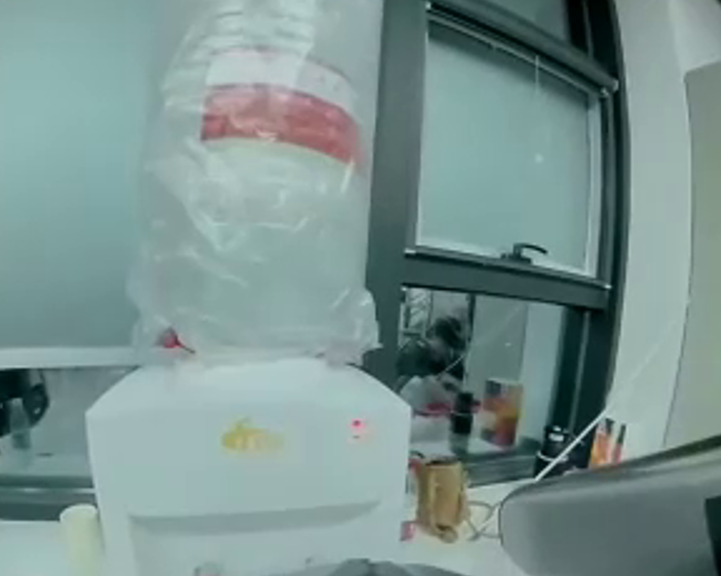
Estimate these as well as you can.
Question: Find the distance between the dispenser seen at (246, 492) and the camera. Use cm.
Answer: 29.0 centimeters

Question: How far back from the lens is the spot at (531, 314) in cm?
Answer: 144.3 centimeters

